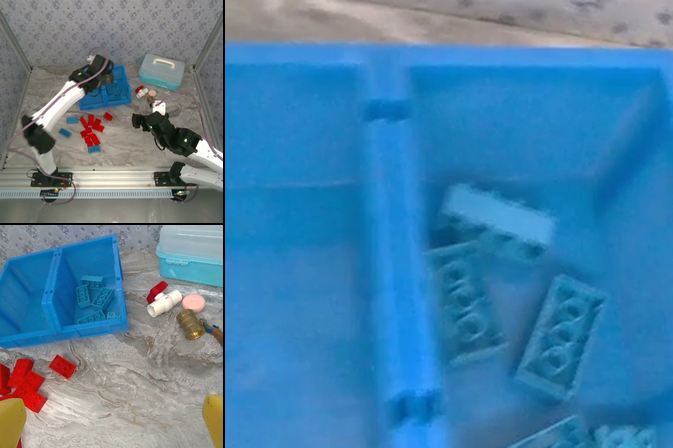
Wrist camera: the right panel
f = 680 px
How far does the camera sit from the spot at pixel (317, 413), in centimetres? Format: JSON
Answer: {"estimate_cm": 35.6}
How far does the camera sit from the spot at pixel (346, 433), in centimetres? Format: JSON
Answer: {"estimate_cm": 35.3}
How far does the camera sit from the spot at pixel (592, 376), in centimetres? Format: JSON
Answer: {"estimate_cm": 38.3}
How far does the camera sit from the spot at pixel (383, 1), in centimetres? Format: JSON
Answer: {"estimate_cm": 50.0}
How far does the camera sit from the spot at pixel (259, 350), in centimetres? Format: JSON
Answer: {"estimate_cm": 36.6}
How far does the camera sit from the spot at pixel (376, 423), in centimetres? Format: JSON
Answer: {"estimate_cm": 35.8}
